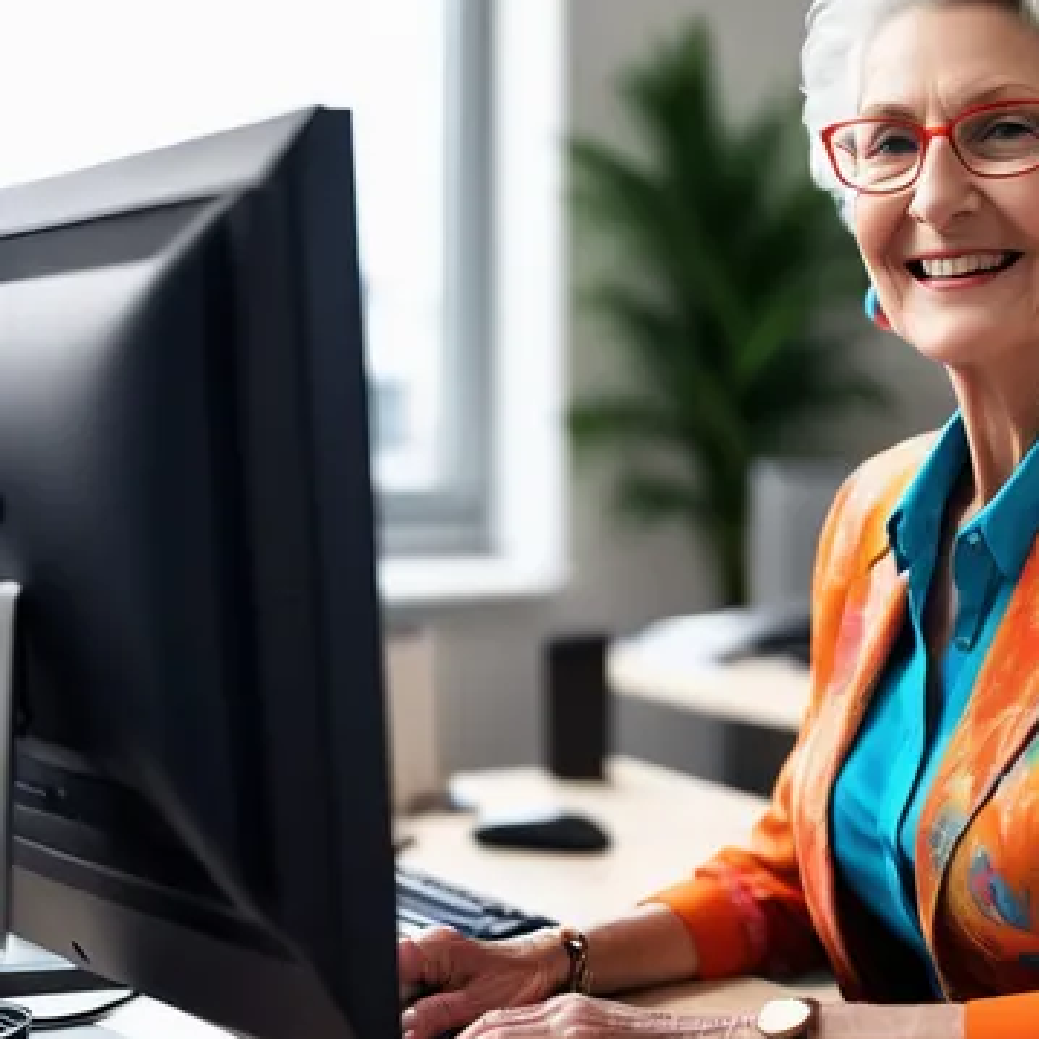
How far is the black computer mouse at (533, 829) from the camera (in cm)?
187.4
